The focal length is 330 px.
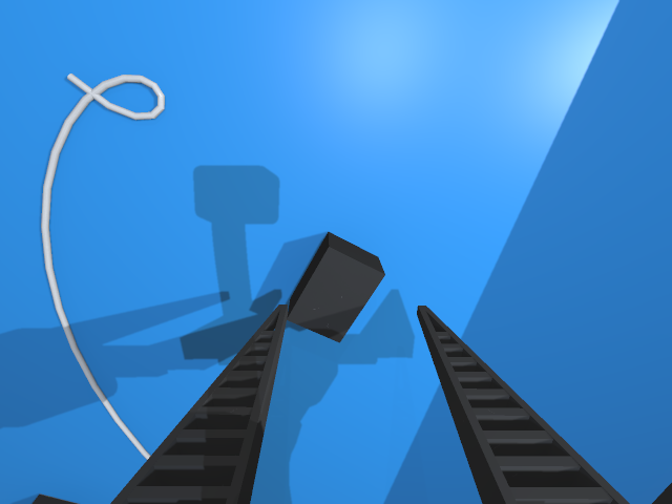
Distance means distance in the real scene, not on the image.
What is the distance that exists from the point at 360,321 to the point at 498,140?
13.4 cm

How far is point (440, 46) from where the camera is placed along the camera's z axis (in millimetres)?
159

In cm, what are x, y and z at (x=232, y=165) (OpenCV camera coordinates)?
(-5.6, -4.6, 17.7)

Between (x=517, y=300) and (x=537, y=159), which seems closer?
(x=537, y=159)

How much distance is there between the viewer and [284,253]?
197 millimetres

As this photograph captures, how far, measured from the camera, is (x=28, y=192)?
0.178 metres

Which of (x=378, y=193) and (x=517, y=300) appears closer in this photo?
(x=378, y=193)

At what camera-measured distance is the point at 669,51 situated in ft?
0.538

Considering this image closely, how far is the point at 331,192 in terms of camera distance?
184 mm

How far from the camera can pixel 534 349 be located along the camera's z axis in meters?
0.232

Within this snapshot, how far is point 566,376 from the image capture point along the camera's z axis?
0.796 feet

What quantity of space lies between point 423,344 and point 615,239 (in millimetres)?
135

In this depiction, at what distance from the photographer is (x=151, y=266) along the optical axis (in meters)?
0.197

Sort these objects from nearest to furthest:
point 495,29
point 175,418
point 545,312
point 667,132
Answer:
1. point 495,29
2. point 667,132
3. point 545,312
4. point 175,418

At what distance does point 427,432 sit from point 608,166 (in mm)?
219

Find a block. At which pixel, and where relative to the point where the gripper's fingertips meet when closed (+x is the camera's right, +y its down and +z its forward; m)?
(335, 288), offset (-0.009, -0.010, 0.010)

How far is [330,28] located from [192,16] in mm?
63

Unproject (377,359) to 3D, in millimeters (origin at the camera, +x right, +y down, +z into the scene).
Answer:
(29, 75, 230)
